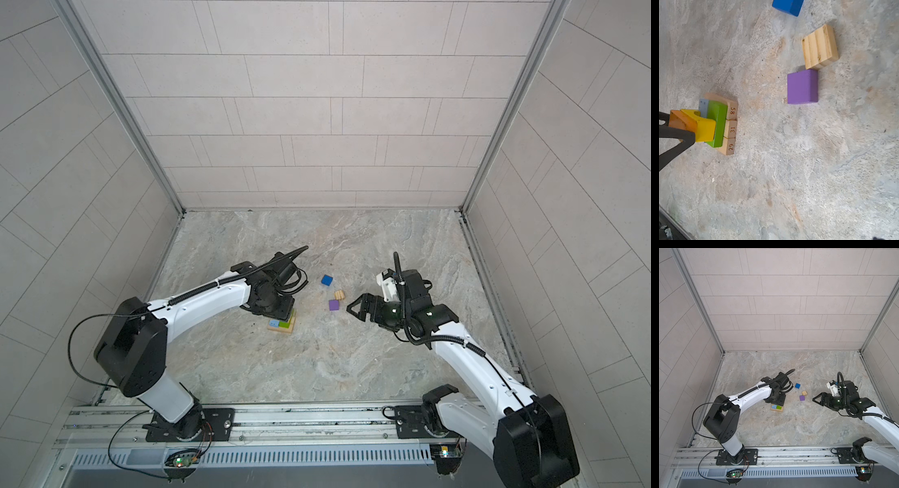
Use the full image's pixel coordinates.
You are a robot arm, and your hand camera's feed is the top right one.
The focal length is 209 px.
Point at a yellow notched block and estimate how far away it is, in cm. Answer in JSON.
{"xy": [704, 128], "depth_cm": 28.9}
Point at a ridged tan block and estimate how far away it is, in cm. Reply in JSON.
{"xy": [820, 46], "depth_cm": 19.8}
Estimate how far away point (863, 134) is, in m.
0.19
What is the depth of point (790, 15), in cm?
23.9
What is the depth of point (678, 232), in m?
0.47
